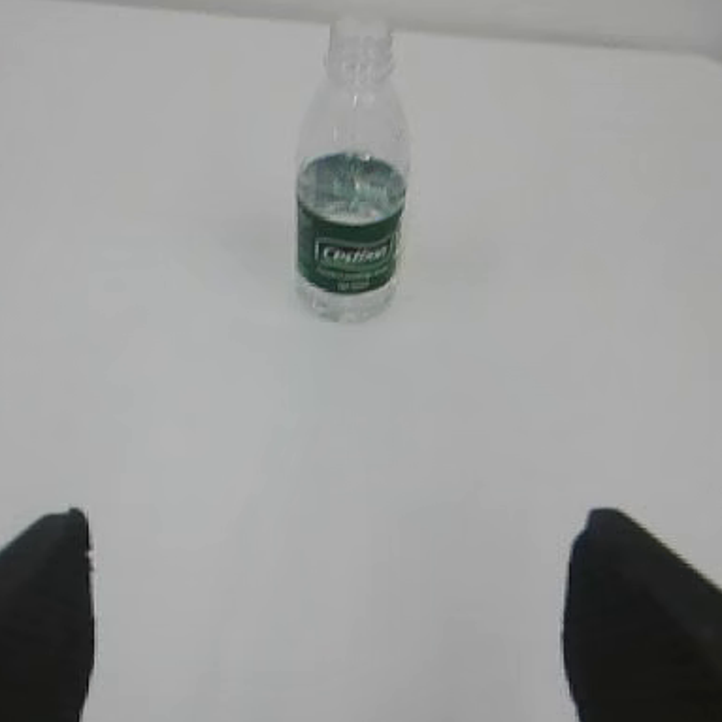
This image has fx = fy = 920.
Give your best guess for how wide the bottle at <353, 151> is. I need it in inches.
approximately 2.2 inches
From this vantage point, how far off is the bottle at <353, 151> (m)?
approximately 0.458 meters
